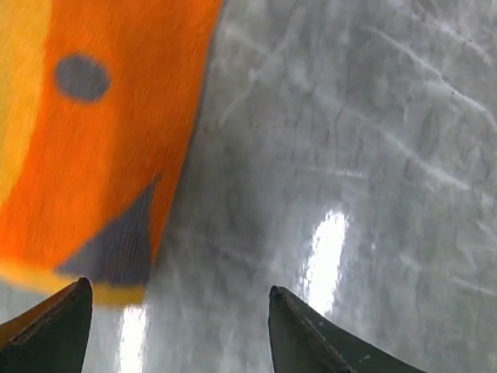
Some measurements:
How much lateral travel brings the tool tip in line with the grey-and-orange terry-cloth towel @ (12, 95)? Answer: left: 0.063m
Estimate how much forward motion is left before the fingertips draw even with the grey-and-orange terry-cloth towel. Answer: 0.067m
